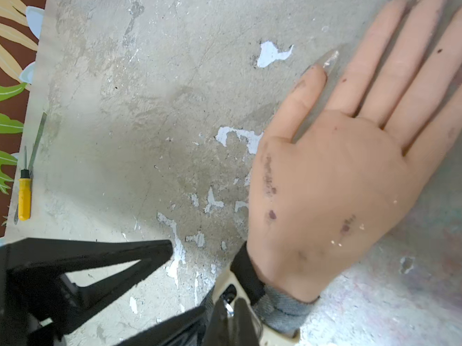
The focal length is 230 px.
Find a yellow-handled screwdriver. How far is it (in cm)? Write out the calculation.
Location: (25, 181)
Edges: (24, 220), (26, 147)
Apparent size = sqrt((26 - 24)^2 + (220 - 147)^2) = 73 px
Actual size: about 14.6 cm
Distance from the camera = focal length * actual size / apparent size = 230 * 14.6 / 73 = 46.0 cm
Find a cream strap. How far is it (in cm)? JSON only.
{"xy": [276, 344], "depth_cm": 13.0}
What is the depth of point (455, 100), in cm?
11.8
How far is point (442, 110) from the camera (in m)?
0.121
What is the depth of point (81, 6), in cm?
40.8
